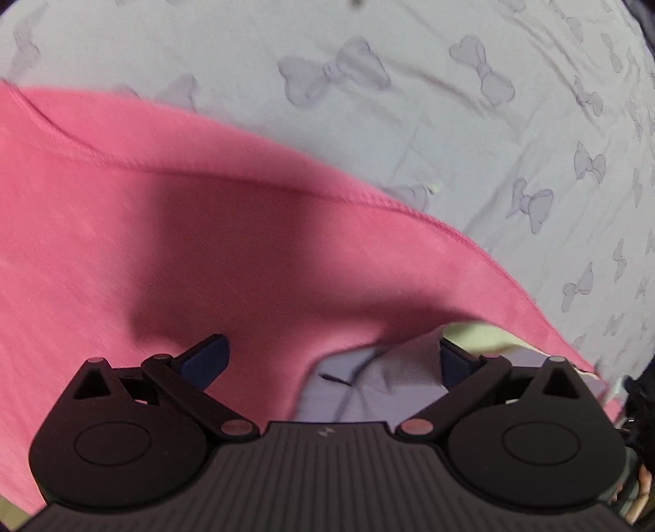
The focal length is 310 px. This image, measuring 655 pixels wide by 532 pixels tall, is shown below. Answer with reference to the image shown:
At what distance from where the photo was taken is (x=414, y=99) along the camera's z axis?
0.529 feet

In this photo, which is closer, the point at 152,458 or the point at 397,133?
the point at 152,458

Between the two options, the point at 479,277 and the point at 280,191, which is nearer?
the point at 280,191

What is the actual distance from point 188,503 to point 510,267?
248mm

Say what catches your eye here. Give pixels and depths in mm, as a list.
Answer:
- pink garment (205,246): 155 mm
- lavender garment (381,381): 187 mm
- pale lilac bed sheet (409,123): 165 mm

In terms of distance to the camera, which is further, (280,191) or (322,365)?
(322,365)

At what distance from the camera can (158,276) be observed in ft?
0.502

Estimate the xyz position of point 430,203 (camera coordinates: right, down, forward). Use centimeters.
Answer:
(6.3, -4.0, 18.1)

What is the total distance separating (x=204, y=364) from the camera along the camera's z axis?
11.5 cm

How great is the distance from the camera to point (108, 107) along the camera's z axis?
0.389 ft

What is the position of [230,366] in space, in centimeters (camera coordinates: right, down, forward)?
(-6.2, 6.2, 17.7)

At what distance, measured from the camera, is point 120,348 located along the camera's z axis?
0.157 m

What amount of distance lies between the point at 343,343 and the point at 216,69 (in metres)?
0.180

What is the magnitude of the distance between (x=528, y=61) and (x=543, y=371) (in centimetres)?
24.0

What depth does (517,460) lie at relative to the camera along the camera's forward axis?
4.3cm

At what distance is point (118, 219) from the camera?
138 mm

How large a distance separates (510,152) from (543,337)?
7.38 inches

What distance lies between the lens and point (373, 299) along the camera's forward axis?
0.608 ft
